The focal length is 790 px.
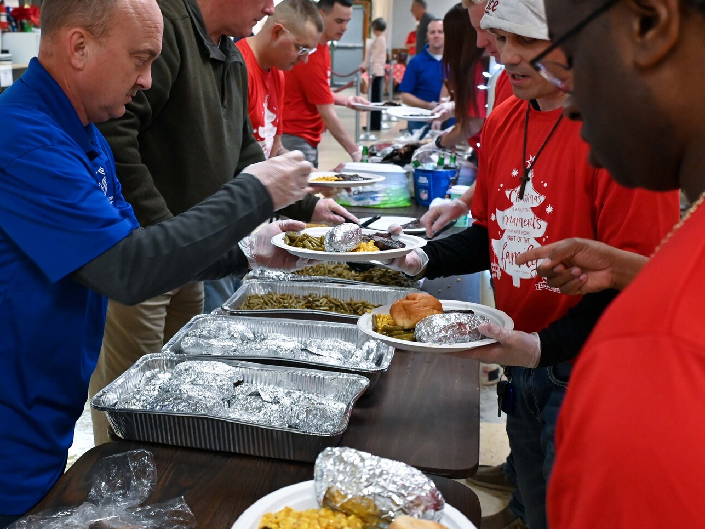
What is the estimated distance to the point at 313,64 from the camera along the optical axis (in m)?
5.42

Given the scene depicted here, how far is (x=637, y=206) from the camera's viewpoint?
5.11 ft

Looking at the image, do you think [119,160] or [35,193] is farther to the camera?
[119,160]

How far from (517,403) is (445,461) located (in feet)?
1.57

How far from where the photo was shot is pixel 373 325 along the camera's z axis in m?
1.87

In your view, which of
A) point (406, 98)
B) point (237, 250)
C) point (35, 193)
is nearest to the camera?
point (35, 193)

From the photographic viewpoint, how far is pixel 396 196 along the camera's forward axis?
388 cm

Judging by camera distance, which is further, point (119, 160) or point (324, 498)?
point (119, 160)

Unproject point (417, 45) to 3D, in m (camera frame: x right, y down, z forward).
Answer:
(0.85, -2.84, 10.25)

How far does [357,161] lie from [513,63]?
11.7ft

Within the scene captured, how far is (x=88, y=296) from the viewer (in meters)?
1.56

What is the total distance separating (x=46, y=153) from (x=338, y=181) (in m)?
2.27

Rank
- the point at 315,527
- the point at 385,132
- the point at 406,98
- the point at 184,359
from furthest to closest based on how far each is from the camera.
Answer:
the point at 385,132 → the point at 406,98 → the point at 184,359 → the point at 315,527

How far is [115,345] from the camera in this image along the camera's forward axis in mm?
2869

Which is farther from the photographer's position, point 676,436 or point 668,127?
point 668,127

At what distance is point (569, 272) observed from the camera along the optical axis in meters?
1.52

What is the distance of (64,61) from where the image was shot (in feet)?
5.03

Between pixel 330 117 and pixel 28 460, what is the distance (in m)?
4.25

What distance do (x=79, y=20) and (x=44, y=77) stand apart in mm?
128

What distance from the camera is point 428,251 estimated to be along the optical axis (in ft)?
7.37

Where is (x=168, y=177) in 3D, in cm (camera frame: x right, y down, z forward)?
(-63, -29, 269)

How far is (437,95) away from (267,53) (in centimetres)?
375

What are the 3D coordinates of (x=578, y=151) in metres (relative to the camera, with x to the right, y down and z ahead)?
(0.48, -0.24, 1.66)
